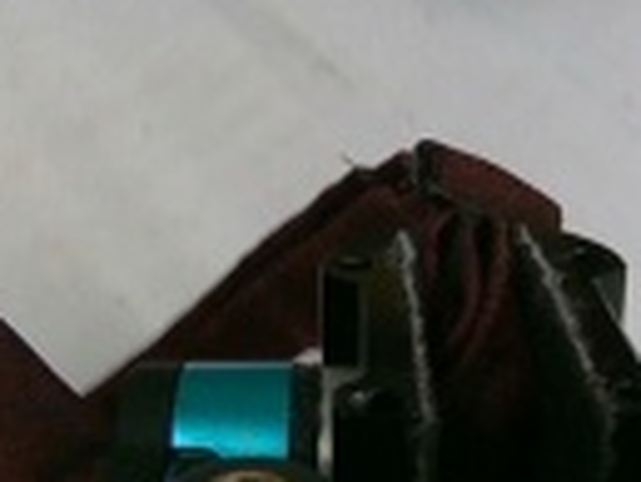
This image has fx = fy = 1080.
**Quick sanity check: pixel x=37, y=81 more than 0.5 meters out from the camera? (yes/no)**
no

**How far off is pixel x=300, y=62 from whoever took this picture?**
0.245 meters

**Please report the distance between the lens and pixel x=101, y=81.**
0.245 meters

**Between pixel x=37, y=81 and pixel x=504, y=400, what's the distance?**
0.173 meters

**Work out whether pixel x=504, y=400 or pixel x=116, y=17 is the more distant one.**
pixel x=116, y=17

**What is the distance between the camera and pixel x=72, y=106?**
0.241 meters

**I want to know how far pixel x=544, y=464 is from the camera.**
0.094 meters

